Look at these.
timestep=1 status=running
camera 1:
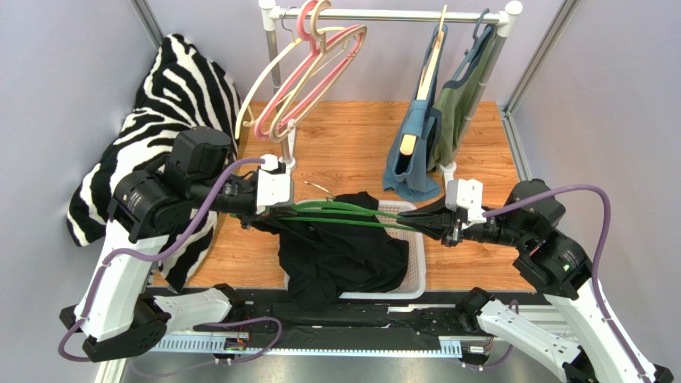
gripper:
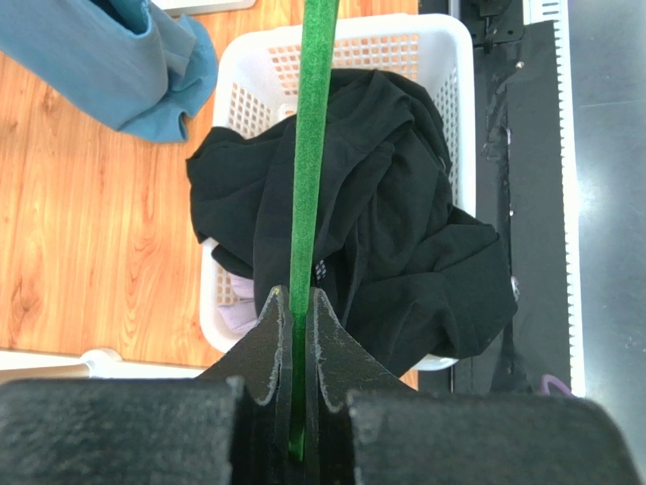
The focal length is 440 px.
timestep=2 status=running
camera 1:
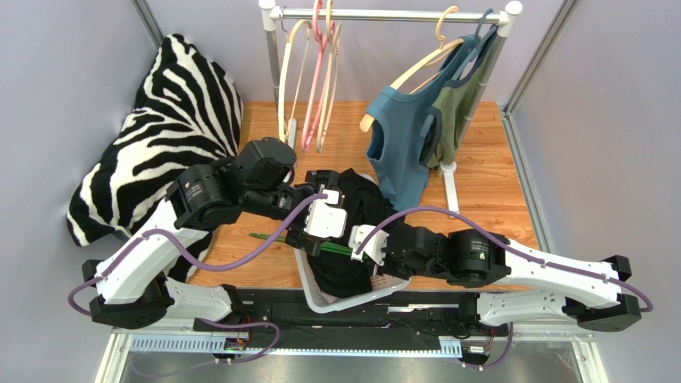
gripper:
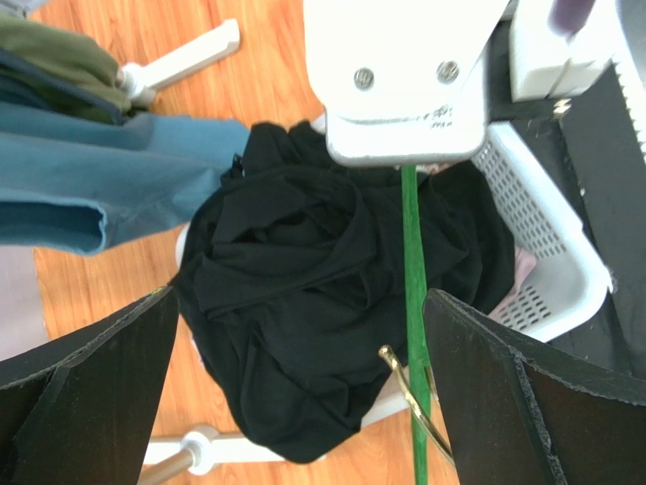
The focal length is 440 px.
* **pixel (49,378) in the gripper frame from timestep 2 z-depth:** 2.9 in
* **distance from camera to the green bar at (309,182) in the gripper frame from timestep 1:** 3.9 in
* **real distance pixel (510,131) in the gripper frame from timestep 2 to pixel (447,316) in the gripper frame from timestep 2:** 11.1 in
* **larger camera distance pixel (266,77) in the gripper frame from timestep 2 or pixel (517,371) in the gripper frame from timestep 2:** pixel (266,77) in the gripper frame from timestep 2
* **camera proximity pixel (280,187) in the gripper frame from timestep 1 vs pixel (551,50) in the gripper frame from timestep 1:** pixel (280,187) in the gripper frame from timestep 1
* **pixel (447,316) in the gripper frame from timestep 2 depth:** 5.1 in
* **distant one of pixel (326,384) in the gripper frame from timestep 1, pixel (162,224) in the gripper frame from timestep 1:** pixel (162,224) in the gripper frame from timestep 1
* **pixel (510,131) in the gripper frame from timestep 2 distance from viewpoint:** 14.2 in
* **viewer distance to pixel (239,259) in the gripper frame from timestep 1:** 16.2 in
